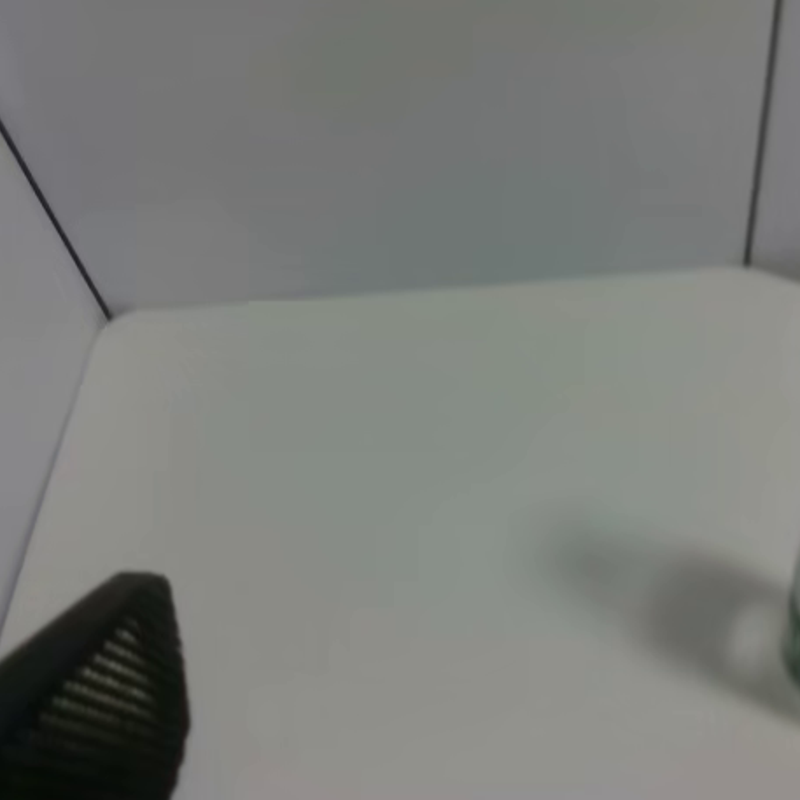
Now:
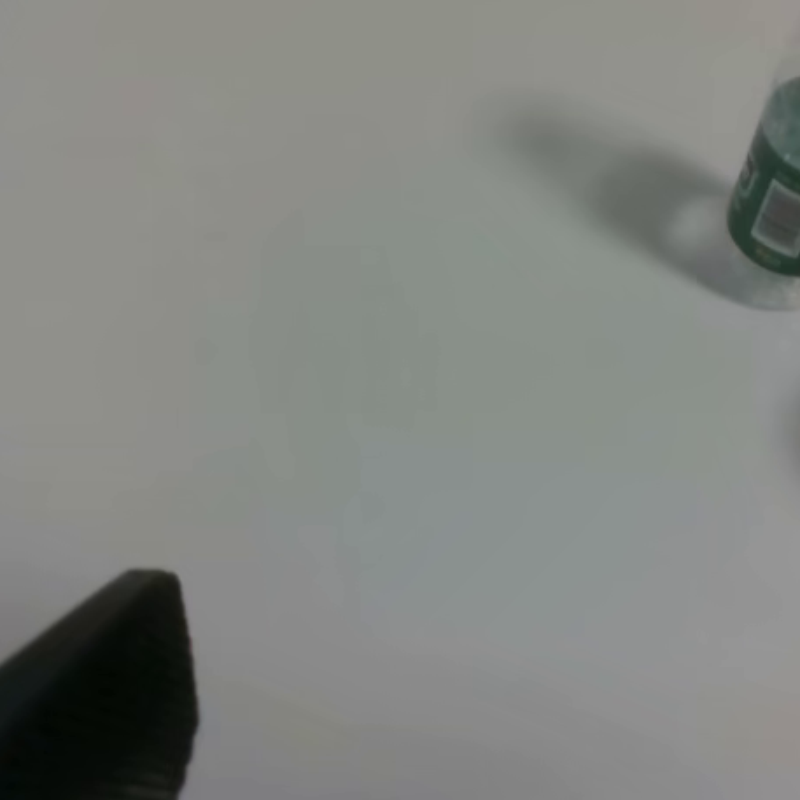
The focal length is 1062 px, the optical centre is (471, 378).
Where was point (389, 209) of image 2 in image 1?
[439, 672]
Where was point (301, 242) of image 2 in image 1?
[358, 732]
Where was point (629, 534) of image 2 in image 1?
out of view
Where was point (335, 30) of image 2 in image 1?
[359, 459]
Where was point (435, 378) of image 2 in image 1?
out of view
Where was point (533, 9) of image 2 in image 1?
[546, 395]
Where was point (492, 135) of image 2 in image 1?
[529, 559]
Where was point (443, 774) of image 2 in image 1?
out of view
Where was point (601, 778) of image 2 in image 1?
out of view
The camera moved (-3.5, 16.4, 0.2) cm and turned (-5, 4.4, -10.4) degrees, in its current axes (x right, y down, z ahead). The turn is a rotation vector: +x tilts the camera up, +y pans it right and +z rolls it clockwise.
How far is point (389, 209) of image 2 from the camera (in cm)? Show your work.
Match in image 1: (439, 672)
Lens distortion: small
With the camera's turn undone = (439, 672) rotated by (5, -4.4, 10.4) degrees = (315, 559)
Parallax in y = 559 - 209 = 350 px
Pixels from centre = 559 - 378 = 181 px
Depth = (focal length * move down - pixels from centre * move ahead) / parallax = (1062 * 16.4 - 181 * 0.2) / 350 = (17416.8 - 36.2) / 350 = 17380.6 / 350 = 49.7 cm
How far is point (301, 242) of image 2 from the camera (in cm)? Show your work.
Match in image 1: (358, 732)
Lens distortion: small
With the camera's turn undone = (358, 732) rotated by (5, -4.4, 10.4) degrees = (225, 603)
Parallax in y = 603 - 242 = 361 px
Pixels from centre = 603 - 378 = 225 px
Depth = (focal length * move down - pixels from centre * move ahead) / parallax = (1062 * 16.4 - 225 * 0.2) / 361 = (17416.8 - 45) / 361 = 17371.8 / 361 = 48.1 cm
